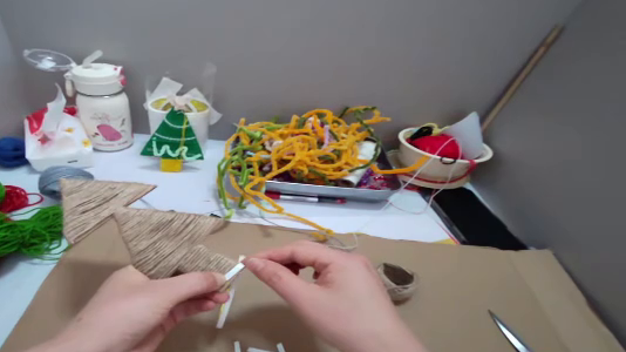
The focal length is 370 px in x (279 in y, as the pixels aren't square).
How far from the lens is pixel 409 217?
58.8cm

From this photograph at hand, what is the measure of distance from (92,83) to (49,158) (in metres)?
0.164

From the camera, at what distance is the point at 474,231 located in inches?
24.47

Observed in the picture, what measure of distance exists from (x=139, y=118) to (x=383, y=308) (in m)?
0.529

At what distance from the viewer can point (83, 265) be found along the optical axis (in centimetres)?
34.5

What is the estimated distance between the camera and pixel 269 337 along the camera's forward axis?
342 millimetres

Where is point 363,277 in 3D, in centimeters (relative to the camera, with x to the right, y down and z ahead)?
(3.0, 8.8, 25.2)

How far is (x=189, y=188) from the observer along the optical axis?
539mm

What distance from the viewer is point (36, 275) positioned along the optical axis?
0.335 meters

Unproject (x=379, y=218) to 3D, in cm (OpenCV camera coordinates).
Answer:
(8.7, 8.2, 56.5)

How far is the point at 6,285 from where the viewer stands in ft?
1.039

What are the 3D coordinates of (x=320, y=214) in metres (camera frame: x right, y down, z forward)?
(0.006, 0.073, 0.539)

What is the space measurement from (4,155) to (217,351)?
48.3 centimetres

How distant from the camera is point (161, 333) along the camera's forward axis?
25.4 centimetres

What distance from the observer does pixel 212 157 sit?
0.610m

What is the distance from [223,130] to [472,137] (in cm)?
40.0

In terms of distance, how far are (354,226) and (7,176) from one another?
21.05 inches

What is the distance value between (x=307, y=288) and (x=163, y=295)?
98 millimetres
